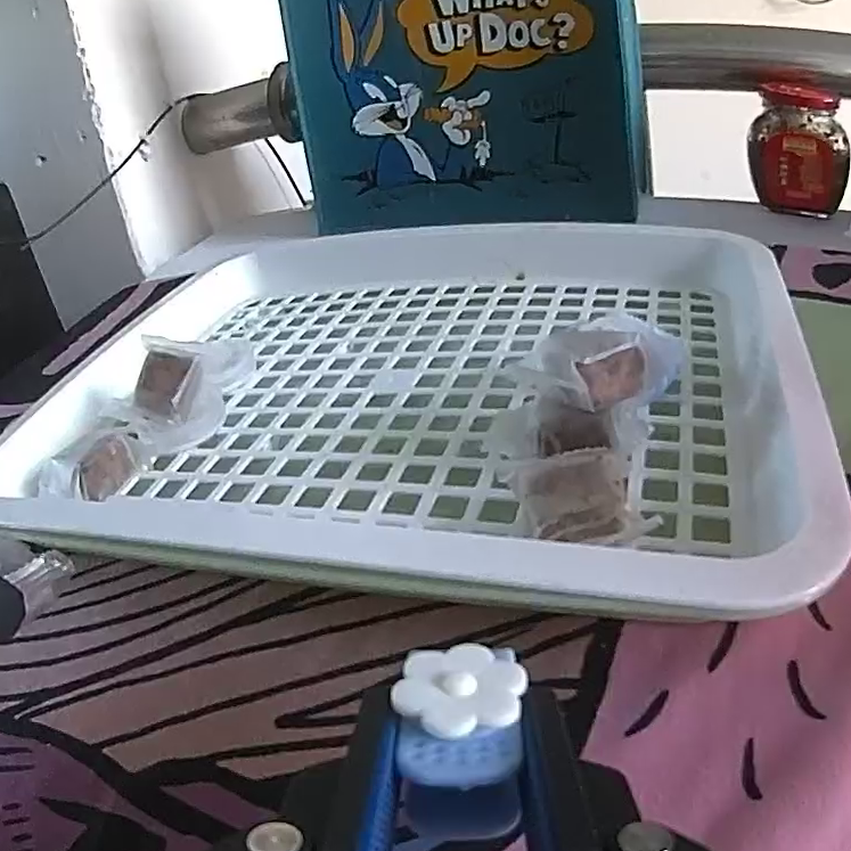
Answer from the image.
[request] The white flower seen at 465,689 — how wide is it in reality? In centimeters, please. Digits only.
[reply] 2.2
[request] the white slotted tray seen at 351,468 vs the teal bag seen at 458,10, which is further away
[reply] teal bag
